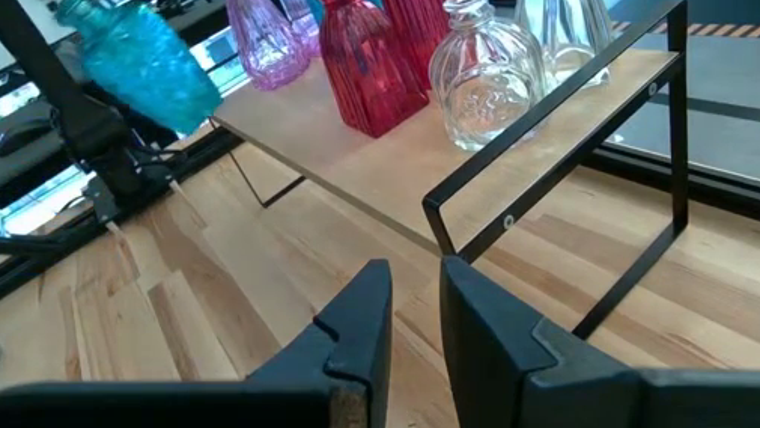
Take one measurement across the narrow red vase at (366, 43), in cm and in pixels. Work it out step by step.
True span ≈ 5.3 cm
Endpoints: (325, 65), (393, 30)
Apparent span = √((393 - 325)² + (65 - 30)²) = 76 px
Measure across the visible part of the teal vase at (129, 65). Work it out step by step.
True span ≈ 6.8 cm
Endpoints: (110, 91), (164, 21)
Apparent span = √((164 - 110)² + (91 - 21)²) = 88 px
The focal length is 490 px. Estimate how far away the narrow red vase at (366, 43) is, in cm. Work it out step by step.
Depth = focal length · true span / apparent span = 490 · 5.3 / 76 = 34.2 cm
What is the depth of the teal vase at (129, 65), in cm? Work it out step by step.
Depth = focal length · true span / apparent span = 490 · 6.8 / 88 = 37.9 cm
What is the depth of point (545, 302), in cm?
36.9
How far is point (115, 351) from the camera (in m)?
0.51
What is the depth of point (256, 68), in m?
0.50
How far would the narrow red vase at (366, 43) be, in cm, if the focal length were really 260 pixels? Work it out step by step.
Depth = focal length · true span / apparent span = 260 · 5.3 / 76 = 18.1 cm
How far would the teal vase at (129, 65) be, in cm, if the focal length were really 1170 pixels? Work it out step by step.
Depth = focal length · true span / apparent span = 1170 · 6.8 / 88 = 90.4 cm
